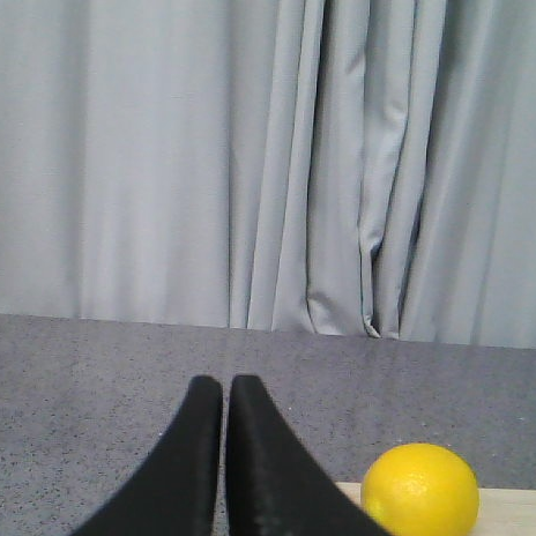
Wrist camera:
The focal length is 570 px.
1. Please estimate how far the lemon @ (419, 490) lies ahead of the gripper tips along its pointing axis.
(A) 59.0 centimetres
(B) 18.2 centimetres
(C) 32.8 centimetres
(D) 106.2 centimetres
B
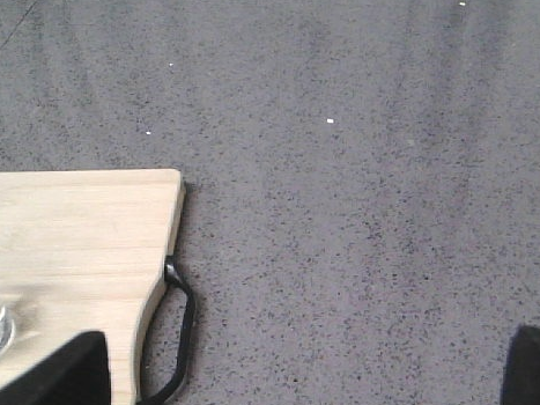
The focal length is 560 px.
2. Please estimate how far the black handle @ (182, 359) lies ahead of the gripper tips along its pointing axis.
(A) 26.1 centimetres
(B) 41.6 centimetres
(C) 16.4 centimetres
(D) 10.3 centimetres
C
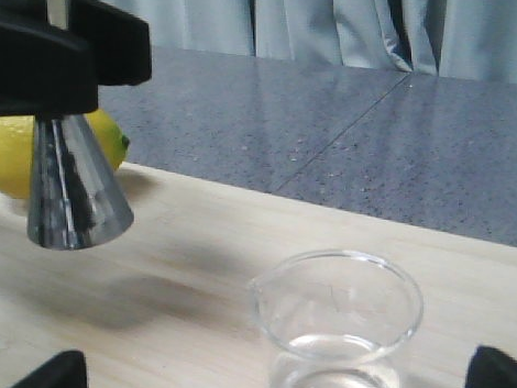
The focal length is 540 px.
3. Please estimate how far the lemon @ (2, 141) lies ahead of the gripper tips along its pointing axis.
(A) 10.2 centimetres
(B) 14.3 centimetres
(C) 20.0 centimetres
C
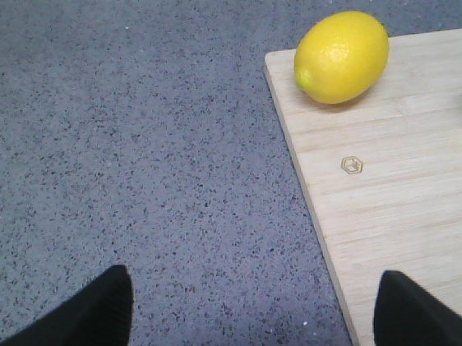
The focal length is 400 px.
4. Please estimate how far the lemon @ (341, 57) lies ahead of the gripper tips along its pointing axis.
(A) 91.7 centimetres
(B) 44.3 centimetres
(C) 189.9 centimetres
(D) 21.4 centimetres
D
